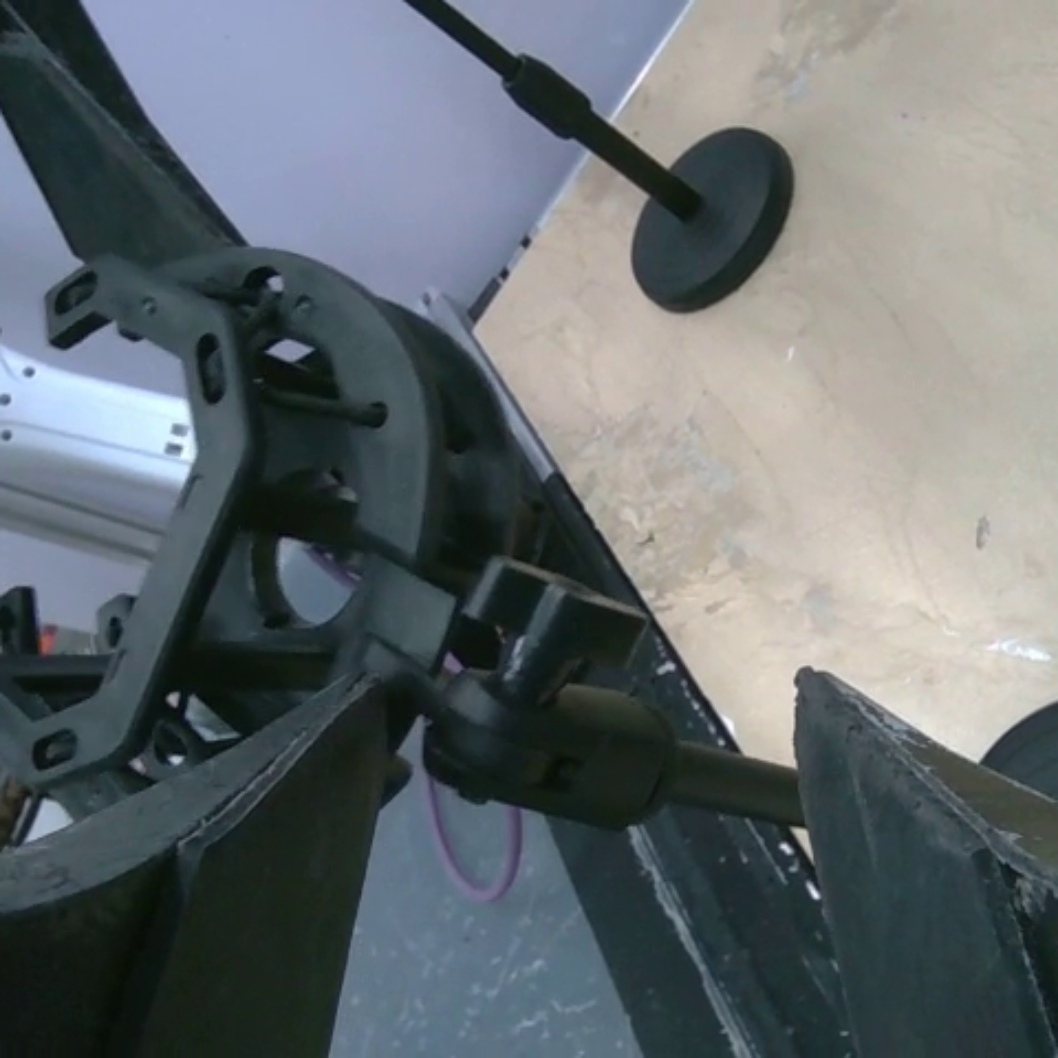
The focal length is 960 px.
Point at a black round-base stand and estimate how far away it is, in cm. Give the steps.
Position in the image: (702, 252)
Endpoints: (657, 304), (768, 137)
Size in pixels = √((768 - 657)² + (304 - 137)²) = 201 px
Physical size ≈ 10.6 cm
Depth = focal length × physical size / size in pixels = 960 × 10.6 / 201 = 50.6 cm
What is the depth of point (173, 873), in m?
0.08
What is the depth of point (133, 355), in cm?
69.9
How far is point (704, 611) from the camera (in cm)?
46.7
